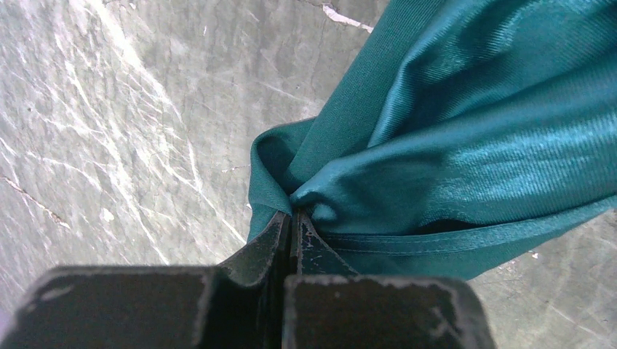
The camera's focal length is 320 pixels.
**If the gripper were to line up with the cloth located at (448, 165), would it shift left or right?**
right

